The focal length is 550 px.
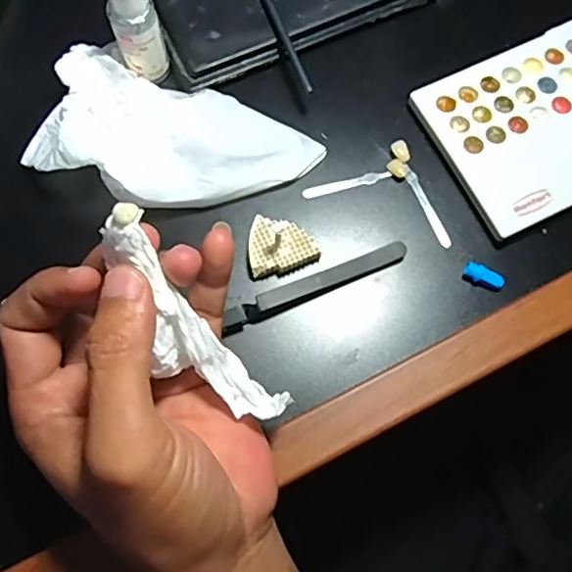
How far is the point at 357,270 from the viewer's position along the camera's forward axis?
27.3 cm

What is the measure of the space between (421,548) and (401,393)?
0.330 meters

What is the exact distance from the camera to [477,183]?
28.0 centimetres

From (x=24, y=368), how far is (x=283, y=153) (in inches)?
6.44

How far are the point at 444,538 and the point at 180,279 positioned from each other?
0.438 metres

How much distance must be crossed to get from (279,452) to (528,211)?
6.67 inches

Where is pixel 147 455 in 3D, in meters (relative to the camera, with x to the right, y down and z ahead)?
(-0.042, 0.052, 0.169)

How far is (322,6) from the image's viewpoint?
0.308 m

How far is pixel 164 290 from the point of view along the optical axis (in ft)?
0.638

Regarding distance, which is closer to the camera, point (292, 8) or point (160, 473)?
point (160, 473)

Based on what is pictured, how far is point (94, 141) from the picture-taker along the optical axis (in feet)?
0.878

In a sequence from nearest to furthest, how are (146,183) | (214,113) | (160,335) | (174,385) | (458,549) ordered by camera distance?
(160,335) → (174,385) → (146,183) → (214,113) → (458,549)

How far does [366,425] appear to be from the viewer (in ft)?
0.828

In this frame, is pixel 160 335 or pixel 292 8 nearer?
pixel 160 335

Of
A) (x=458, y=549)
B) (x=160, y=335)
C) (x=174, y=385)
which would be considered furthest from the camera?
(x=458, y=549)

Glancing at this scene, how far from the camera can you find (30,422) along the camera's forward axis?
0.199 metres

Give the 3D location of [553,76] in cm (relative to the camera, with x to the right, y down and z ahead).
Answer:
(14.5, -11.3, 29.9)

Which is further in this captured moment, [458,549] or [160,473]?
[458,549]

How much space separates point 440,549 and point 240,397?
0.386 meters

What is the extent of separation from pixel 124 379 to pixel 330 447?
11.4cm

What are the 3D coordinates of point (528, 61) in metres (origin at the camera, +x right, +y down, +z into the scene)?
(0.133, -0.123, 0.302)

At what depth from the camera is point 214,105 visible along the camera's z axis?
30.0cm

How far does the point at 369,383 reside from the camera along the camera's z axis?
0.260 m
